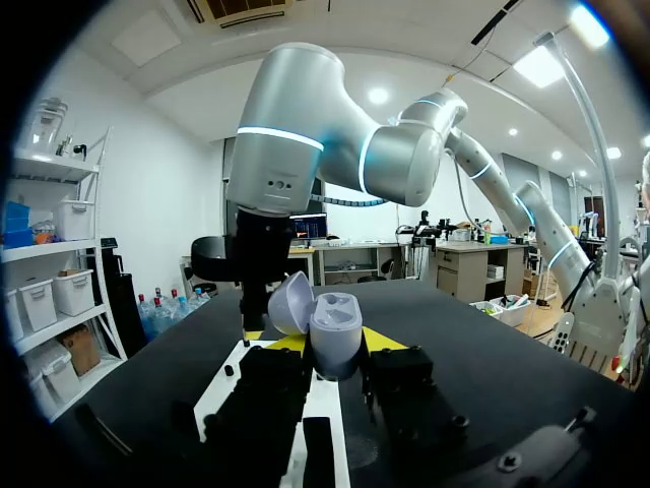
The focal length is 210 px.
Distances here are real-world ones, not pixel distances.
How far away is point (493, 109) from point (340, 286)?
296.0cm

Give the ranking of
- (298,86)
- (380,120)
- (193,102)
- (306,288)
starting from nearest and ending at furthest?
(306,288) < (298,86) < (193,102) < (380,120)

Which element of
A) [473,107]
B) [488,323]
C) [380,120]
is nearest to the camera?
[488,323]

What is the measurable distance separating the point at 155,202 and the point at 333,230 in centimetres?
232.7

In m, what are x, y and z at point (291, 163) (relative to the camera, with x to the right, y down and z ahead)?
(-0.039, -0.078, 0.183)

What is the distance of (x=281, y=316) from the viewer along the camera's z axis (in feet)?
0.34

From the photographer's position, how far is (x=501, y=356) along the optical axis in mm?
207

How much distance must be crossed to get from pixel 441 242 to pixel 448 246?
15.7 cm

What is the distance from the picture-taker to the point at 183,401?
151 millimetres

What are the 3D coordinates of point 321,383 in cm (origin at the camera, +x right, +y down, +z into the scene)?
(-1.6, 15.9, 21.5)

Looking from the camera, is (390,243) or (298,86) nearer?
(298,86)

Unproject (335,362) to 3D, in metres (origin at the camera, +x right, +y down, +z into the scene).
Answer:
(0.000, 0.056, 0.095)

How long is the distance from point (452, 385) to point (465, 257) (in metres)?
1.69

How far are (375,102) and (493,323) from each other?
2716mm

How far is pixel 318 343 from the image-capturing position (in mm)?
95

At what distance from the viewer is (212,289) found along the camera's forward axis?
6.640 ft

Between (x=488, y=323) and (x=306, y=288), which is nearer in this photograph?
(x=306, y=288)

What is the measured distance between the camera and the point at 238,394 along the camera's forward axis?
0.189ft

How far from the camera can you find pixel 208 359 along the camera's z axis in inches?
9.88

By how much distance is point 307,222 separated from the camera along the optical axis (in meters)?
2.65

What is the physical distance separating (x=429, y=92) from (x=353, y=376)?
2.75 meters

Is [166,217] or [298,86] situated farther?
[166,217]

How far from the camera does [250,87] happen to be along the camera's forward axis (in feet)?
5.54
